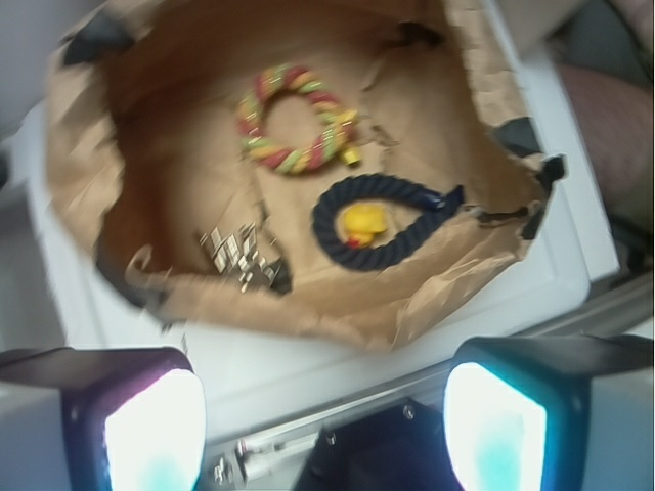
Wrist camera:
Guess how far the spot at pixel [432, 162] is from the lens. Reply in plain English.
About 0.266 m from the camera.
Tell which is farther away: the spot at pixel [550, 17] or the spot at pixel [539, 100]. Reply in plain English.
I think the spot at pixel [539, 100].
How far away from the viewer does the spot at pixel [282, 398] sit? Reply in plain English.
About 0.251 m.
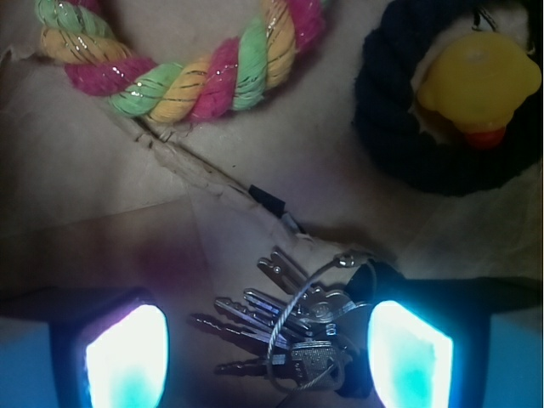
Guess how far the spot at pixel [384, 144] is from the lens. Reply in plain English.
About 0.084 m from the camera.
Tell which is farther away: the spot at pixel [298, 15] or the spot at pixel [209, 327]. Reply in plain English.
I think the spot at pixel [209, 327].
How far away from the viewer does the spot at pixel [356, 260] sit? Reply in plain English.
About 0.096 m.
